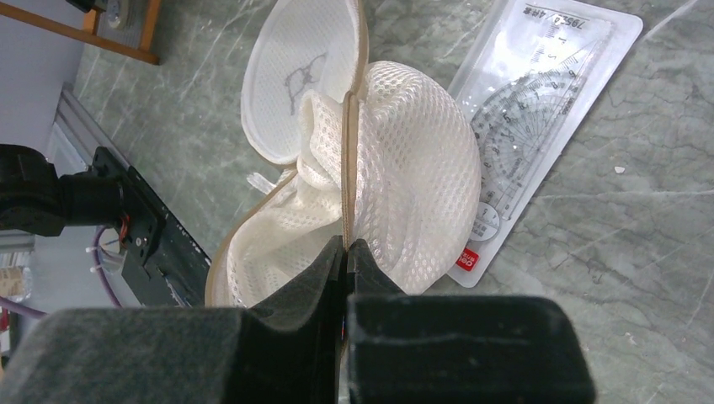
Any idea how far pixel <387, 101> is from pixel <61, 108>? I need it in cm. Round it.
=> I'd say 68 cm.
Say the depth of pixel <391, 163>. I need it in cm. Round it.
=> The depth is 17 cm.
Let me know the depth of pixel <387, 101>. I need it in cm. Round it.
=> The depth is 18 cm.
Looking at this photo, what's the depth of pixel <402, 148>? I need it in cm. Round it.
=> Looks like 18 cm.
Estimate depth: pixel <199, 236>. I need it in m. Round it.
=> Close to 0.39 m.
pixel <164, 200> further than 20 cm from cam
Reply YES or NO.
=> YES
